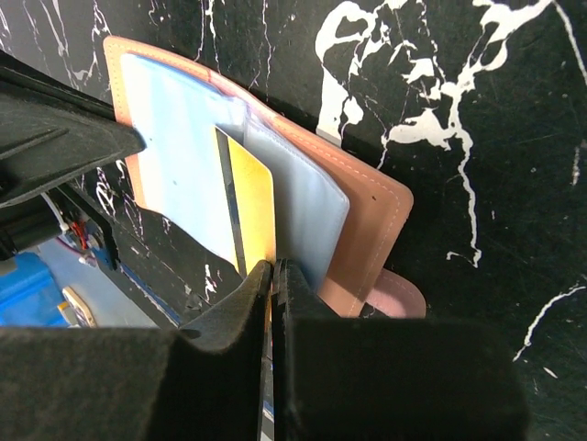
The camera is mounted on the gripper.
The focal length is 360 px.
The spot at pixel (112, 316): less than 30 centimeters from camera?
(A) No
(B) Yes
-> A
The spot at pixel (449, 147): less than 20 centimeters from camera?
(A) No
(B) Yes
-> B
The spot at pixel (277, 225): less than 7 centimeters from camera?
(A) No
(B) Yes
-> A
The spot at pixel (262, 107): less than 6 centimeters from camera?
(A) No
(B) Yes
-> A
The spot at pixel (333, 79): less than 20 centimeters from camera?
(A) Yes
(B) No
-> A
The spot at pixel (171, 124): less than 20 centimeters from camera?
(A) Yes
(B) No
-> A
